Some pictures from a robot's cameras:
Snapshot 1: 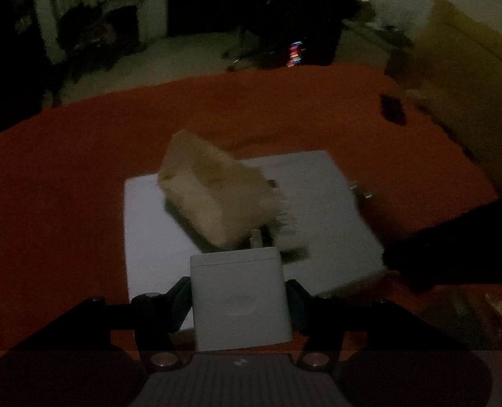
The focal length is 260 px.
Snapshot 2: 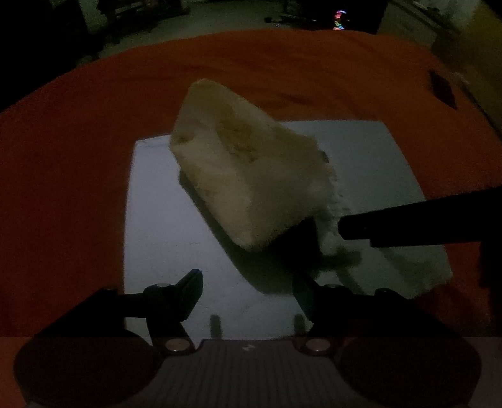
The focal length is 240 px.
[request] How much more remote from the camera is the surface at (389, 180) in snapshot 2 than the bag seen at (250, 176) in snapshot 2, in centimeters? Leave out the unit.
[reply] 7.6
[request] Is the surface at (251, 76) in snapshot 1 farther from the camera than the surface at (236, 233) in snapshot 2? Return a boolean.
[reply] True
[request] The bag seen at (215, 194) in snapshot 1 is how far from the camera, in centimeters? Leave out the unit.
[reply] 29.5
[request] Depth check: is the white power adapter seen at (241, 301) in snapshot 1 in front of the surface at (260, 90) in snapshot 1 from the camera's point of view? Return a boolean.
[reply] True
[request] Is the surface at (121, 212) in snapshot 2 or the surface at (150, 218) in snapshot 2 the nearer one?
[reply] surface at (150, 218) in snapshot 2
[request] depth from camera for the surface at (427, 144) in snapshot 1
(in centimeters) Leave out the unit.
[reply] 60.9
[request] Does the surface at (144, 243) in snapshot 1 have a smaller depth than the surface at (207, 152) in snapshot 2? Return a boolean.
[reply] False
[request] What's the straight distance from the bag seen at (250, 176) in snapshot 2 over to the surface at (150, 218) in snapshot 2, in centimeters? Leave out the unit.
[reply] 11.5
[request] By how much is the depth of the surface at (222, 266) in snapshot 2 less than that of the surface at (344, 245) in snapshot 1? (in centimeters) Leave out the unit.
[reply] 12.9
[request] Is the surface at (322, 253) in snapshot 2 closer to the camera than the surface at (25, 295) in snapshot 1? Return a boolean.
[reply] True
